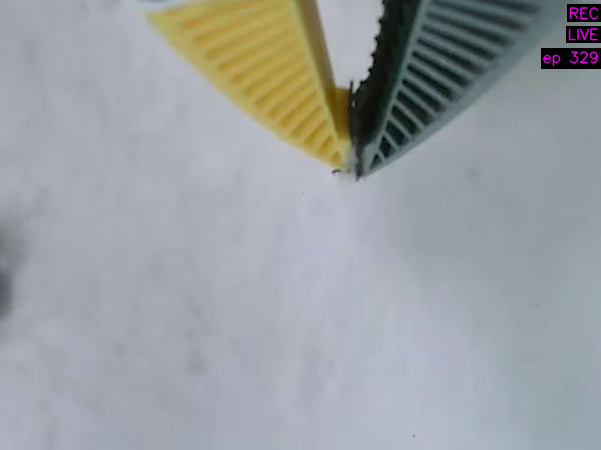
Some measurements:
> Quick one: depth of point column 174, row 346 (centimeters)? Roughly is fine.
~19 cm.
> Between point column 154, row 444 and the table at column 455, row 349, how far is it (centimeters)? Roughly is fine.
~12 cm.
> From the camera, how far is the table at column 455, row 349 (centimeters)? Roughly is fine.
~20 cm.
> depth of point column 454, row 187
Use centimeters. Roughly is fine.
~19 cm.
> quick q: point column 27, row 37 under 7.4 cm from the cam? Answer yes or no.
No.
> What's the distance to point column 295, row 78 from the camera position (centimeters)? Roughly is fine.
~10 cm.
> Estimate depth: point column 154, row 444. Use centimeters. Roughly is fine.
~19 cm.
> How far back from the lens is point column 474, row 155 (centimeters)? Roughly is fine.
~19 cm.
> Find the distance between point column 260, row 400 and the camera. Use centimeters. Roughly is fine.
~19 cm.
